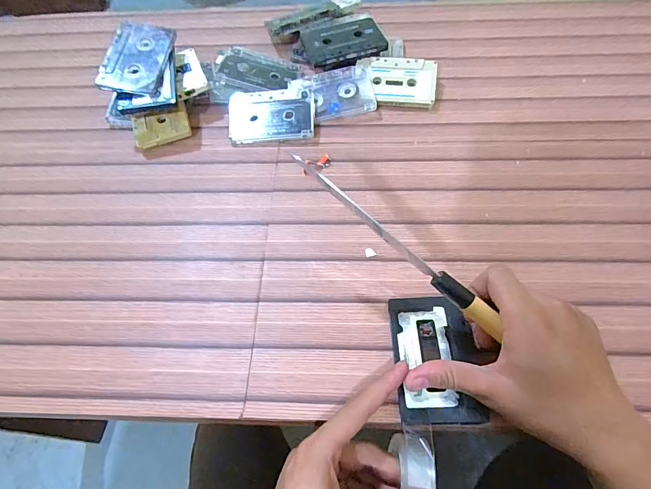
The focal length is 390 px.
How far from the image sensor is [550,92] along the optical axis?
0.474 metres

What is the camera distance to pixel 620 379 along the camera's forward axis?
303mm

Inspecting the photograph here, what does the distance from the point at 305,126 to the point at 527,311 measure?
0.312m

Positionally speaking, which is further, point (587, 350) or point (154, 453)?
point (154, 453)

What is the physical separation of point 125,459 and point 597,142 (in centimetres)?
110.7

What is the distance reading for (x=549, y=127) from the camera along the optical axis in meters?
0.440

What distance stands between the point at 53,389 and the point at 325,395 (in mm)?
226

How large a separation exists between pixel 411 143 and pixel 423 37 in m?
0.225

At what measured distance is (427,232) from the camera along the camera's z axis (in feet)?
1.249

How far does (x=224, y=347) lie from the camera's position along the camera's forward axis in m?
0.331

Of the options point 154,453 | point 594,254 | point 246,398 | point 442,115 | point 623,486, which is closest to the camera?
point 623,486

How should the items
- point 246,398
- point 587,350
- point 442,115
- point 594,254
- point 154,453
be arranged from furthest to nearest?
point 154,453
point 442,115
point 594,254
point 246,398
point 587,350

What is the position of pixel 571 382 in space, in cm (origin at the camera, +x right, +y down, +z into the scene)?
(15.4, 8.6, 24.2)

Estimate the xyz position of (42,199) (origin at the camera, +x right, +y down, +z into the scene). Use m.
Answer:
(-0.322, -0.051, 0.441)

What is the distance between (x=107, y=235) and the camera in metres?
0.405

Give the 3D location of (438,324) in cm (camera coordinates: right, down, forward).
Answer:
(9.3, 6.6, 32.0)

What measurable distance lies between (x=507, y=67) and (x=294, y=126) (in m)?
0.303

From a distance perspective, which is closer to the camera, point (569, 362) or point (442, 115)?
point (569, 362)

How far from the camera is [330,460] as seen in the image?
256 millimetres

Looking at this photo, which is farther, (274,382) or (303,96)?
(303,96)

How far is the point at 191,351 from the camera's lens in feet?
1.086

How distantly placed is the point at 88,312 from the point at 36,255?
10.3 centimetres

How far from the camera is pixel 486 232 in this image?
14.89 inches
